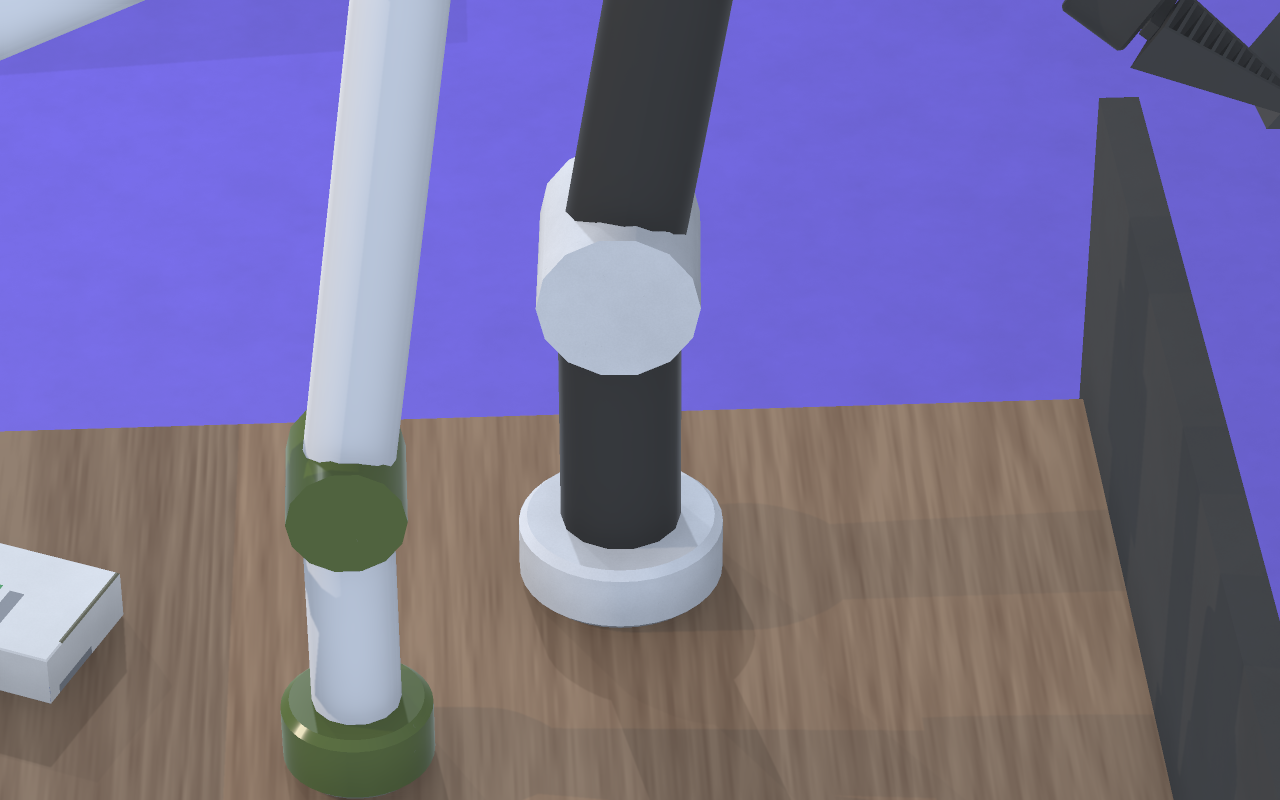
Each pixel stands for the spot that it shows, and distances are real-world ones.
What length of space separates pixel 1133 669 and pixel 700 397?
145.8cm

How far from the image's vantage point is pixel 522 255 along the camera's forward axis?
3757mm

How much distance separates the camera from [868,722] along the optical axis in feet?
6.935

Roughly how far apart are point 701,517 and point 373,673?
0.220 m

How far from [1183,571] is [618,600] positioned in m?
0.293

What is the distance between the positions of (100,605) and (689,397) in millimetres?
1466

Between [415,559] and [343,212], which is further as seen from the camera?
[415,559]

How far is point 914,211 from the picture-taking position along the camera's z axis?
3811 mm

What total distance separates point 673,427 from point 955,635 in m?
0.172

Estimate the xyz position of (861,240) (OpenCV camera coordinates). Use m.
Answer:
(0.187, -0.135, 3.774)

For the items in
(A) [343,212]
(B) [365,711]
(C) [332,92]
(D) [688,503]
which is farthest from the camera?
(C) [332,92]

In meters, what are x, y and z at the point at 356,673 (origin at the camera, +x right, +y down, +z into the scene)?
(-0.130, 0.125, 2.041)

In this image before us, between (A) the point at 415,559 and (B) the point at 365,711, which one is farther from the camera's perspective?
(A) the point at 415,559

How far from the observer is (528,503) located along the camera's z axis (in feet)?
7.214

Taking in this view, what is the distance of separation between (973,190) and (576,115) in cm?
36.5

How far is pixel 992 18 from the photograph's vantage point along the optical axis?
13.379ft

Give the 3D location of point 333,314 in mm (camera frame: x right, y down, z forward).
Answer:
(-133, -37, 1934)

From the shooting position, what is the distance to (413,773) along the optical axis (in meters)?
2.071

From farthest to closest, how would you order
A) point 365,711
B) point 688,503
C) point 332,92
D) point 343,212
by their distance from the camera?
point 332,92
point 688,503
point 365,711
point 343,212

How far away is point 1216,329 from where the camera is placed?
366.4cm

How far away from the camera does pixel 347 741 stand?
2.049 meters

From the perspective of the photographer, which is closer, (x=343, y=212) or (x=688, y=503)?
(x=343, y=212)

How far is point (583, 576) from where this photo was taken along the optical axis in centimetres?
215.6
